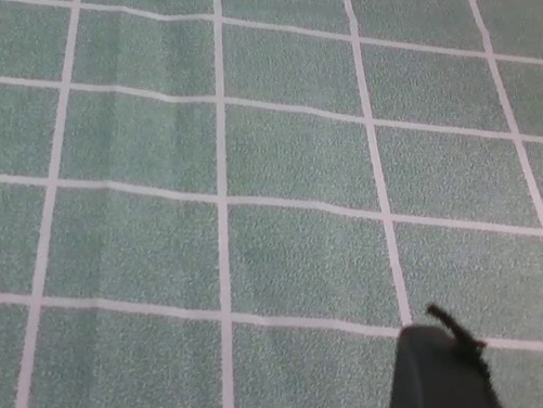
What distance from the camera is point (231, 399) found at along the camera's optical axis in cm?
25.8

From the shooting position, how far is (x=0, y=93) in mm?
312

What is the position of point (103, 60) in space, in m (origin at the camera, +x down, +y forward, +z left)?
(-0.050, 0.334, 0.058)

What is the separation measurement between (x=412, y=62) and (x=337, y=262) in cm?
10.8

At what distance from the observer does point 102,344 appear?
25.9cm

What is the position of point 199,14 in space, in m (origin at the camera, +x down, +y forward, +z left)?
(-0.071, 0.363, 0.027)

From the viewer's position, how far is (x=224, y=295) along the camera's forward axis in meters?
0.280

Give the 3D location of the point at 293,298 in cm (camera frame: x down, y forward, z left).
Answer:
(2.7, 28.5, -0.6)

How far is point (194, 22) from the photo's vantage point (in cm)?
36.0

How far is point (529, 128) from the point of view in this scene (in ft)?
1.186

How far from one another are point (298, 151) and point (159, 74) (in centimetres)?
5.6

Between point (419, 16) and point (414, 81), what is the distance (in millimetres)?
41

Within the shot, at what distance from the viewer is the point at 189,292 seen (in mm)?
277

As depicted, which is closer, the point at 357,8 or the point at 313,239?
the point at 313,239

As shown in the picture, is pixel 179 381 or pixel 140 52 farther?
pixel 140 52

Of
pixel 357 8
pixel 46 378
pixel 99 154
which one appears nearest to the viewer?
pixel 46 378

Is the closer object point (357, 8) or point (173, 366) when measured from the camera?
point (173, 366)

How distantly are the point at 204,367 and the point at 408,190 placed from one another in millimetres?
101

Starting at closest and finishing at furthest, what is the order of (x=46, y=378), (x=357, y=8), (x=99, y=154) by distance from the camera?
1. (x=46, y=378)
2. (x=99, y=154)
3. (x=357, y=8)

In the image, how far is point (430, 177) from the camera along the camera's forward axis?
13.08 inches

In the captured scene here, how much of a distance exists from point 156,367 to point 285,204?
0.075 meters

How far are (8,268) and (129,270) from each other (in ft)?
0.112

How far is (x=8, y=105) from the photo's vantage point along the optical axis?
12.16 inches
